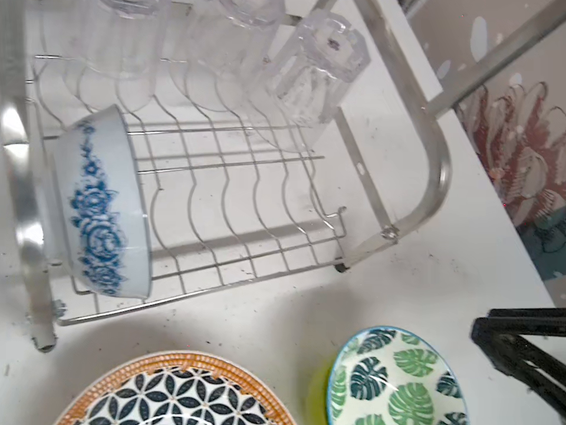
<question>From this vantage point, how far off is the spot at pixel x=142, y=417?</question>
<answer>262 mm</answer>
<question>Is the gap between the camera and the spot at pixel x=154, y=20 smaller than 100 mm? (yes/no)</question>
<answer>no</answer>
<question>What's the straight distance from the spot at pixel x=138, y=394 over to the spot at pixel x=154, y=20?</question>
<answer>248 mm</answer>
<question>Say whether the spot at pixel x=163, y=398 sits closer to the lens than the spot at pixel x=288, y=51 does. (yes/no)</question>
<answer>yes</answer>
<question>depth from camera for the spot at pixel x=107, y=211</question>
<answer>193 mm</answer>
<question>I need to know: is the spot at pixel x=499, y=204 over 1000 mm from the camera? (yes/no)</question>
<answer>no</answer>
